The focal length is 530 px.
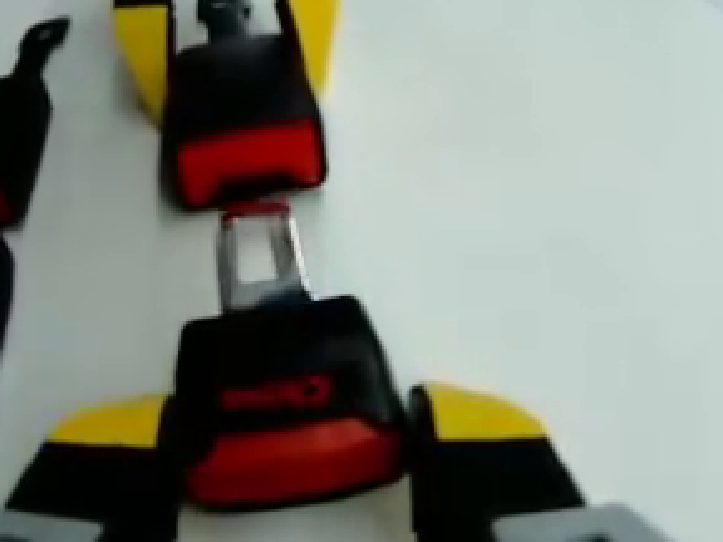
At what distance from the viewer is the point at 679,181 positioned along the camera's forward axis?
18.7 cm

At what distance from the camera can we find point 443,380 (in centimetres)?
14.2

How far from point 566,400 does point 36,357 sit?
15.2 cm

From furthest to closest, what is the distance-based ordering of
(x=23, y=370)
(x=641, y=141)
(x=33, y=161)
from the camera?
(x=641, y=141) > (x=33, y=161) > (x=23, y=370)

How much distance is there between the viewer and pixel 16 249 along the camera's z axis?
155mm

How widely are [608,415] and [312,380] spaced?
0.09 metres

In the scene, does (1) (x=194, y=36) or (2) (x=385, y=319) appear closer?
(2) (x=385, y=319)

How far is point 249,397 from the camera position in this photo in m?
0.11

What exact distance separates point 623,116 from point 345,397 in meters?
0.18

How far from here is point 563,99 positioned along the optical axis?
8.35 inches

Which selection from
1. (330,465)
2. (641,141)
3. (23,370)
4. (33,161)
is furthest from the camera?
(641,141)

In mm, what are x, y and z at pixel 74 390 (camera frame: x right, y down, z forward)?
(-78, 37, 132)

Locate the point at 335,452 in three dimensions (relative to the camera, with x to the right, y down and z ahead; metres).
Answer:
(-0.004, 0.039, 0.107)

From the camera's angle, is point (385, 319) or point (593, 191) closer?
point (385, 319)

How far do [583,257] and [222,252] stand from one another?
11.6cm

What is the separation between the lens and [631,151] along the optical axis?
19.5 cm

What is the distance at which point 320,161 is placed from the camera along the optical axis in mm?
159

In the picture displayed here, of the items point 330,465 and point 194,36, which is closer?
point 330,465

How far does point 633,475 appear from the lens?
4.97 inches

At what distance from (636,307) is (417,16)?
6.94 inches

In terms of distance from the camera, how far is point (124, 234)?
0.16 metres

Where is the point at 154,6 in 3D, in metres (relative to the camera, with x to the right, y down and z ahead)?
(-0.072, -0.092, 0.159)

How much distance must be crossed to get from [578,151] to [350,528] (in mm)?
156
